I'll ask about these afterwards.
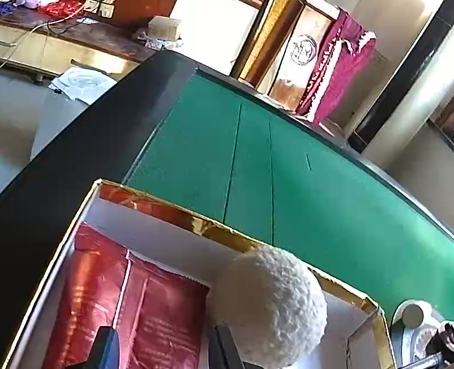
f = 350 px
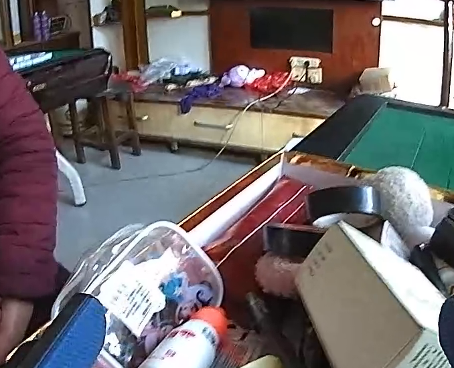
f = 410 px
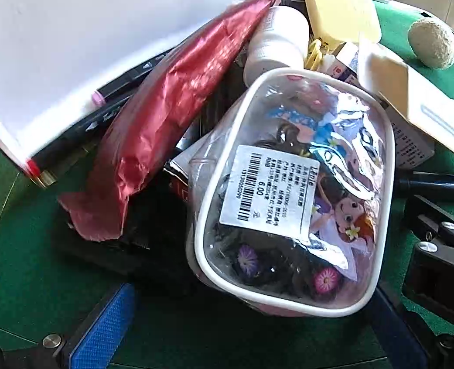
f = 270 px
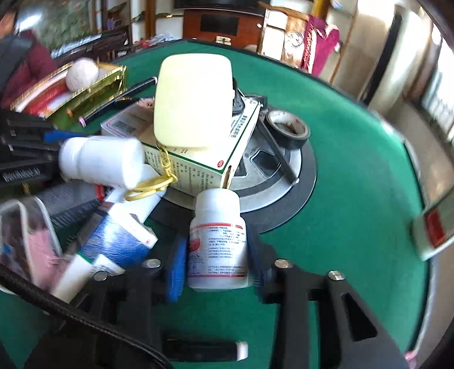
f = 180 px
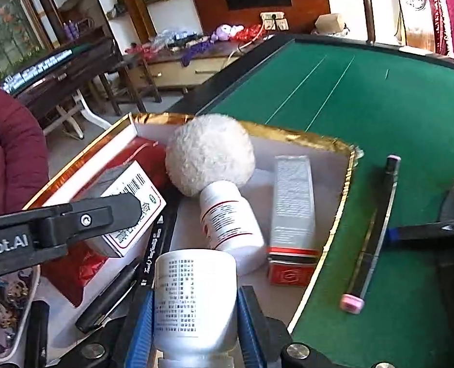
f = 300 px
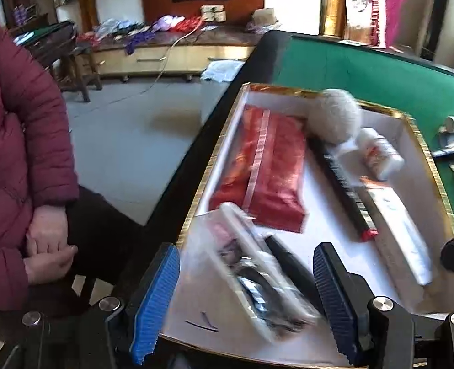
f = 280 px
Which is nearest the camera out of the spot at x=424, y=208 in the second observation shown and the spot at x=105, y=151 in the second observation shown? The spot at x=424, y=208 in the second observation shown, I think.
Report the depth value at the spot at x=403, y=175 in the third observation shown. Around 124 millimeters.
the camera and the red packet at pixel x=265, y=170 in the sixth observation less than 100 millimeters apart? no
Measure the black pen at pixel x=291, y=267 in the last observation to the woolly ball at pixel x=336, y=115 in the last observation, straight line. It's about 174 millimeters.
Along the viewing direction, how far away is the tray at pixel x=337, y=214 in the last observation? Depth: 245 millimeters.
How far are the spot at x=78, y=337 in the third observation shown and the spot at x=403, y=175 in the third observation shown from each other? I'd say 164 millimeters.
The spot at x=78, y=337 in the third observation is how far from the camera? Estimated at 62 millimeters.
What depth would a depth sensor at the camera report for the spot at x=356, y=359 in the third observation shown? Looks like 88 millimeters.
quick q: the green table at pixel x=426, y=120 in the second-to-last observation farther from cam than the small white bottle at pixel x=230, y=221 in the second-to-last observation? yes
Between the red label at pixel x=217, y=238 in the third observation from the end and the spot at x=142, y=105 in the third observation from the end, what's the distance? That's roughly 148 millimeters.
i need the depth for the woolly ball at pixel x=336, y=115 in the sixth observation It's 279 millimeters away.
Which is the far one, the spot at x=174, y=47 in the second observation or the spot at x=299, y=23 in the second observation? The spot at x=174, y=47 in the second observation is further.
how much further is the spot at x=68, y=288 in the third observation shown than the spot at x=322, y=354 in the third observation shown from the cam Roughly 25 millimeters.
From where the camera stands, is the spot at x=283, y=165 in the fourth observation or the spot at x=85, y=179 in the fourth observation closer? the spot at x=85, y=179 in the fourth observation
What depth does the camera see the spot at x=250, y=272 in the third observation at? The depth is 81 millimeters.
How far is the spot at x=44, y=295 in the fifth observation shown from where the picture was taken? About 191 millimeters from the camera.
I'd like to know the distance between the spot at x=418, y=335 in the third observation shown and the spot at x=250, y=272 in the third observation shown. 59 millimeters or so.
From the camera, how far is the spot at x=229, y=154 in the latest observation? Estimated at 273 millimeters.
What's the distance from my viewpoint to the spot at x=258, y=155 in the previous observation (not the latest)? Around 240 millimeters.
